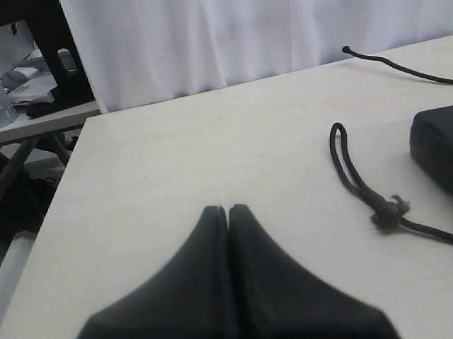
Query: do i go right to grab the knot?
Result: yes
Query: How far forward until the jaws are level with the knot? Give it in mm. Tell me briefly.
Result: The knot: 194 millimetres.
